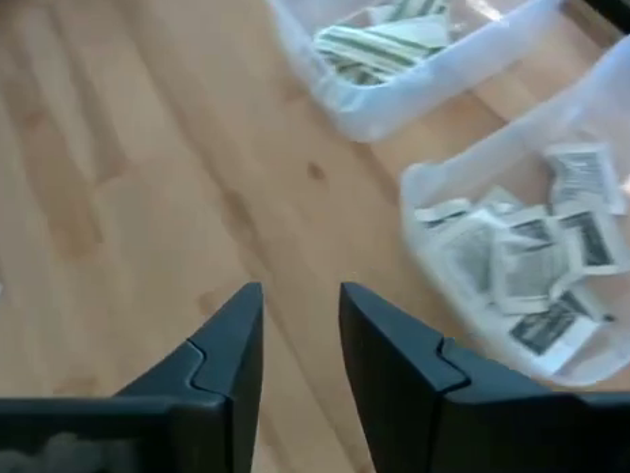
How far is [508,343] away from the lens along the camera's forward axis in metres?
0.265

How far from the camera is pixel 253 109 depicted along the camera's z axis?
14.73 inches

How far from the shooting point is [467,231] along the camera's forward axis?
294 mm

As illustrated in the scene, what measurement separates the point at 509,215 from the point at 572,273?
0.051 m

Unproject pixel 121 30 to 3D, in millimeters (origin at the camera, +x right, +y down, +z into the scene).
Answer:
(-189, -202, 411)

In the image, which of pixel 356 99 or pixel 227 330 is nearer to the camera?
pixel 227 330

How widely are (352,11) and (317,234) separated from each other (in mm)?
214

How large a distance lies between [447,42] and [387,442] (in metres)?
0.365

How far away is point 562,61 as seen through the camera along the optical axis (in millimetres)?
378

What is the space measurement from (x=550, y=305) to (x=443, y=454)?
245 millimetres

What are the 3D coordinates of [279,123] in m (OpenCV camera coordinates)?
(-0.031, -0.095, 0.368)

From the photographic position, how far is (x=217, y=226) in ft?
1.111

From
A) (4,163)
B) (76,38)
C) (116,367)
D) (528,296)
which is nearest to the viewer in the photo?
(528,296)

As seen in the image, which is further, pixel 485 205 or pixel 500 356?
pixel 485 205

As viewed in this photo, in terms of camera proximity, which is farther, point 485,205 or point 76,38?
point 76,38

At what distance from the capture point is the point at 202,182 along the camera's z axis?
0.352 meters

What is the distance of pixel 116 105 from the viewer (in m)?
0.382

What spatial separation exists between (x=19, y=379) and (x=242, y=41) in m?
0.335

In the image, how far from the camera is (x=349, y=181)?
1.142 feet

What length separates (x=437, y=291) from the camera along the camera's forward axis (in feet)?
1.037

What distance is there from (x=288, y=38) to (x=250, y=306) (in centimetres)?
32.6

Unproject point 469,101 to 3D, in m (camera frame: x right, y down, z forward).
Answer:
(0.123, -0.109, 0.369)

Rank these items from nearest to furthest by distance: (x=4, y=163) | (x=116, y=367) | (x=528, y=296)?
(x=528, y=296)
(x=116, y=367)
(x=4, y=163)
